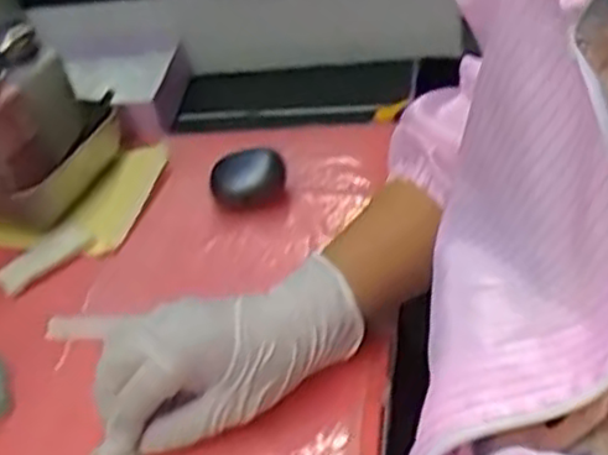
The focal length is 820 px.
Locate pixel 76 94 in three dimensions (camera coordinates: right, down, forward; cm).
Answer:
(-18.1, -10.6, 64.8)

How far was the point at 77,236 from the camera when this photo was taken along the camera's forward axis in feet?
1.931

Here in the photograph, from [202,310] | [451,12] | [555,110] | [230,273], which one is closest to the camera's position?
[555,110]

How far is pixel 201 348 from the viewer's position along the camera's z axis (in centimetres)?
42.9

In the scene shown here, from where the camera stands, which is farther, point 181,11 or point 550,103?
point 181,11

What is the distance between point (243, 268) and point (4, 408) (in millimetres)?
177

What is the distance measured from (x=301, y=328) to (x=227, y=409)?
0.191 feet

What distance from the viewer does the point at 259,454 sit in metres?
0.433

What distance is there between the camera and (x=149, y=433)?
1.422 feet

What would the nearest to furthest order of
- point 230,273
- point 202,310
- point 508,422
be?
point 508,422 < point 202,310 < point 230,273

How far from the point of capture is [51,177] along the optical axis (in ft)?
1.902

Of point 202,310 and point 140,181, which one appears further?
point 140,181

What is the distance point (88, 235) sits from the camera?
0.589 meters

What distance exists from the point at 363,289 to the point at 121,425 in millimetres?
149

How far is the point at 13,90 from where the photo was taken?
562 millimetres

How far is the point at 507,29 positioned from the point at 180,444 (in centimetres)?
27.2

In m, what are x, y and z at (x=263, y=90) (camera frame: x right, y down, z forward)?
(-0.045, -0.151, 0.903)

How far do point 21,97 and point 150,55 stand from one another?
0.181 meters

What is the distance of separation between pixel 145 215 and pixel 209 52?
0.761 ft

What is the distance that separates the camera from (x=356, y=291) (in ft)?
1.487

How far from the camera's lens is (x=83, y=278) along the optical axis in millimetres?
563

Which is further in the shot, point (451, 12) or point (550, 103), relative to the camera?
point (451, 12)

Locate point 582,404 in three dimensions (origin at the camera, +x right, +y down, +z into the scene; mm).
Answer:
(81, 52, 238)
